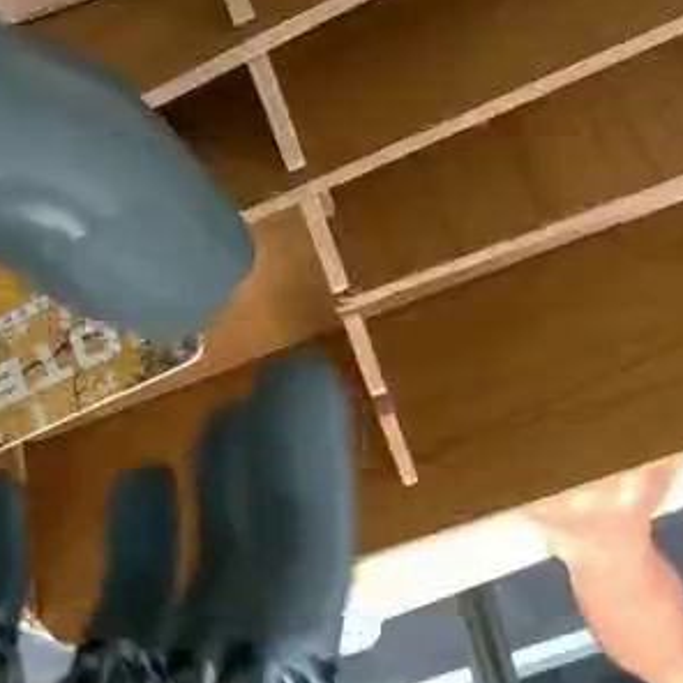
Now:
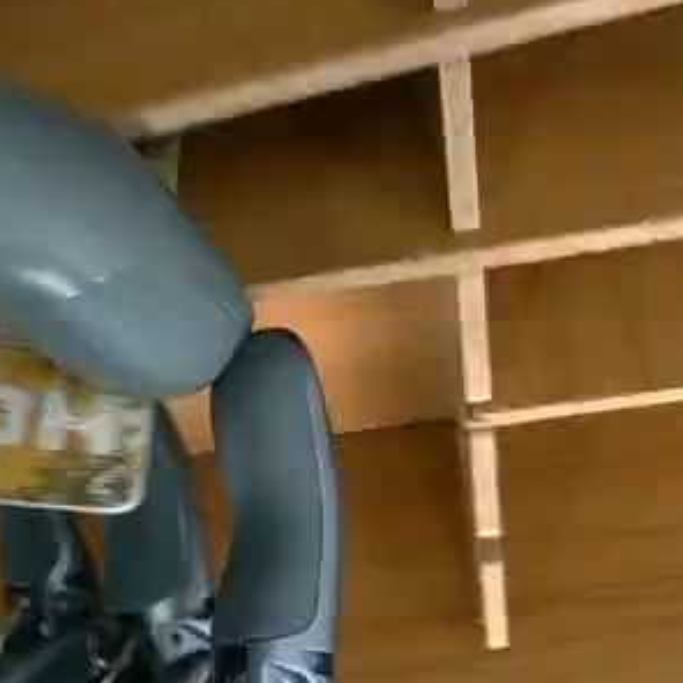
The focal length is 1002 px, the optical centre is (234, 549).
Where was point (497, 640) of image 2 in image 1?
[409, 477]
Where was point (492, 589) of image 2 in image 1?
[392, 435]
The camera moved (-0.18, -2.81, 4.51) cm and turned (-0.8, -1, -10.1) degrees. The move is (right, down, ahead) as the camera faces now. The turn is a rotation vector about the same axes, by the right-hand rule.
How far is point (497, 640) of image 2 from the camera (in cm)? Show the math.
Match in image 1: (409, 477)
Lens distortion: small
Corrected for the turn = (409, 477) rotated by (0.8, 1, 10.1) degrees = (438, 496)
Shift in y = 496 - 640 = -144 px
Pixels from centre = 496 - 549 = -53 px
Depth = (focal length * move down - pixels from centre * move ahead) / shift = (1002 * (-2.81) - (-53) * 4.51) / (-144) = (-2815.62 - (-239.03)) / (-144) = -2576.59 / (-144) = 17.9 cm
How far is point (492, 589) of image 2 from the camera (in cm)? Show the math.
Match in image 1: (392, 435)
Lens distortion: small
Corrected for the turn = (392, 435) rotated by (0.8, 1, 10.1) degrees = (429, 452)
Shift in y = 452 - 589 = -137 px
Pixels from centre = 452 - 549 = -97 px
Depth = (focal length * move down - pixels from centre * move ahead) / shift = (1002 * (-2.81) - (-97) * 4.51) / (-137) = (-2815.62 - (-437.47)) / (-137) = -2378.15 / (-137) = 17.4 cm
